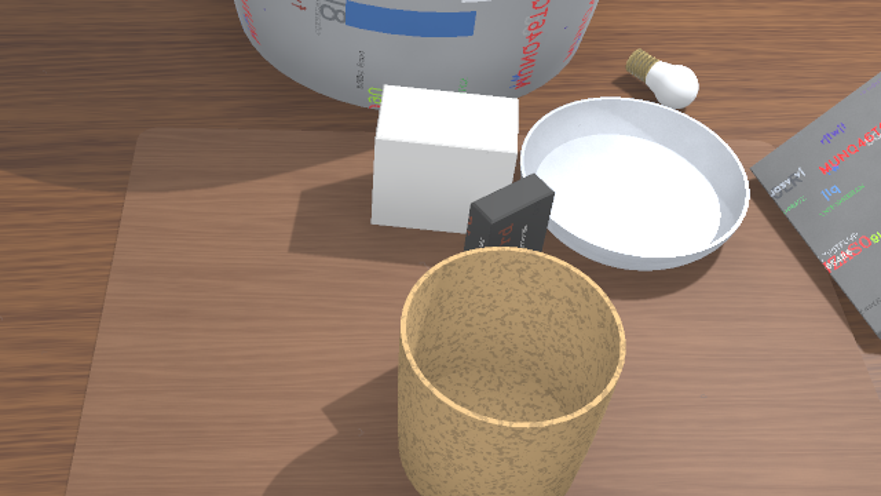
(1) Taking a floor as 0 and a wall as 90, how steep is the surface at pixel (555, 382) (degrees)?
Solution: 86°
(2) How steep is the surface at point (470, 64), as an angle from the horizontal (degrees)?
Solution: 81°
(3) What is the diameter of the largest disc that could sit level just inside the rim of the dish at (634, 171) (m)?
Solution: 0.10 m
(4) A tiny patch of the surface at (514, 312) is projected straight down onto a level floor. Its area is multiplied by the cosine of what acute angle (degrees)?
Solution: 88°
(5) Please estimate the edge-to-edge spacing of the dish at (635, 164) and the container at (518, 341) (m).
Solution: 0.06 m
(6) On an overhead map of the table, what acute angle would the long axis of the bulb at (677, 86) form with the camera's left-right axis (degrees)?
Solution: 47°
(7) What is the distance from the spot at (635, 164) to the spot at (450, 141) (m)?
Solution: 0.12 m
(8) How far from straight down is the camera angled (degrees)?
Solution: 42°
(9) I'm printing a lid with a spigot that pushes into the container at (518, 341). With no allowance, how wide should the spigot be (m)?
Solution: 0.07 m
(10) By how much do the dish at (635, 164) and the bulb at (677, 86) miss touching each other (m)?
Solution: 0.02 m
